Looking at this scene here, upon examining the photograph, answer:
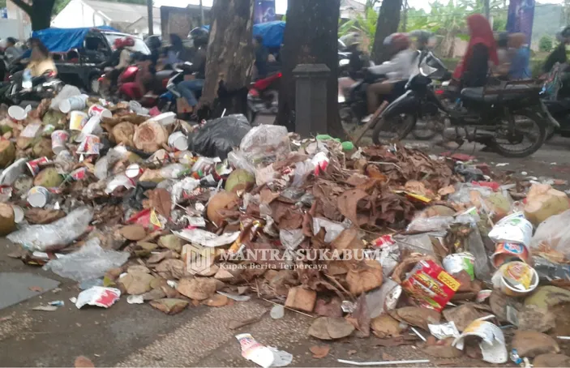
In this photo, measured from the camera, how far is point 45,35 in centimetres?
1791

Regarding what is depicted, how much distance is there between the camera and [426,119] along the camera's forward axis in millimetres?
7258

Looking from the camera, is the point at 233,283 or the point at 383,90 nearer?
the point at 233,283

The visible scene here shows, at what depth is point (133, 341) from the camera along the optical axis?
2688mm

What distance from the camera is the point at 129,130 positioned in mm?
5234

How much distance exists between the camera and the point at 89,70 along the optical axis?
39.4ft

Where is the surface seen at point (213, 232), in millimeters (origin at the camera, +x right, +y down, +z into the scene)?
(-517, 350, 3807)

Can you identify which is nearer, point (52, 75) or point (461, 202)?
point (461, 202)

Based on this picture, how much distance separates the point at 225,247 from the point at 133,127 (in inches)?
90.6

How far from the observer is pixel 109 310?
3008 millimetres

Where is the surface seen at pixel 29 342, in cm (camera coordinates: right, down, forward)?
(-130, 81, 267)

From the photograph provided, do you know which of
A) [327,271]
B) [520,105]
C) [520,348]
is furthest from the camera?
[520,105]

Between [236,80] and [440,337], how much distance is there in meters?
5.01

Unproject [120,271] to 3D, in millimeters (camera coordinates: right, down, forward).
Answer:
(-1076, 575, 3434)

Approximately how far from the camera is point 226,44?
6.89 metres

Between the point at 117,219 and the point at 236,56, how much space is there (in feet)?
11.0

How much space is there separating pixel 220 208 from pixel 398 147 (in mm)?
1957

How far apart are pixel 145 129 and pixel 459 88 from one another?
14.2 ft

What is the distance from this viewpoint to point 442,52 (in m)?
22.4

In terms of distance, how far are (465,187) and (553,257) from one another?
1.16 m

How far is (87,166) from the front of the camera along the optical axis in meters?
4.93

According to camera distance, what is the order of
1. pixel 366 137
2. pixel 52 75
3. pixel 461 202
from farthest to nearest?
pixel 52 75
pixel 366 137
pixel 461 202

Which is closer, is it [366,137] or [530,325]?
[530,325]
